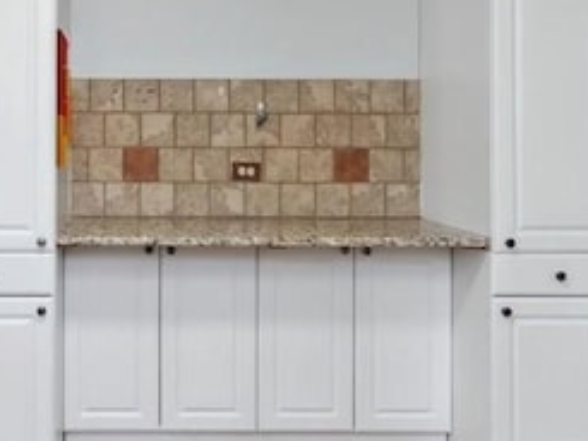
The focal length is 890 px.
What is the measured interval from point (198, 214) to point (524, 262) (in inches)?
50.7

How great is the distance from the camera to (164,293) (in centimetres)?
341

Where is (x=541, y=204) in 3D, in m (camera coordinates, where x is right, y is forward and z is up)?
(0.83, 3.25, 0.07)

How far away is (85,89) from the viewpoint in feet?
11.9

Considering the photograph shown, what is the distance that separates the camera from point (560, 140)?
3.23 metres

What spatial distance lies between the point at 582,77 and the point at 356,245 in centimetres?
96

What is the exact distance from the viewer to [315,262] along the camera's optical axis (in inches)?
138

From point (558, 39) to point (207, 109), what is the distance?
137cm

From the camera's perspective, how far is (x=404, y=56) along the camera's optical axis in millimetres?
3854

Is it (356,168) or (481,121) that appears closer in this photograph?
(481,121)

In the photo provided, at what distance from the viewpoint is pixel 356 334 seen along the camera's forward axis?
11.7 feet

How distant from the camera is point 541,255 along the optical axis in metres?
3.27

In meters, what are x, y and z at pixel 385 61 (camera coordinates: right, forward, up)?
(0.38, 3.84, 0.68)

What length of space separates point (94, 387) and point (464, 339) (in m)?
1.39

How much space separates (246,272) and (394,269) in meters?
0.58

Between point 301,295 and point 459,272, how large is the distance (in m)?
0.60

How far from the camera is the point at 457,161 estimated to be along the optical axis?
3513mm

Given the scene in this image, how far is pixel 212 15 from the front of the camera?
3.68 m

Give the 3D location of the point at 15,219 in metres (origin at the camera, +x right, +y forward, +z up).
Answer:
(-0.95, 2.96, 0.00)
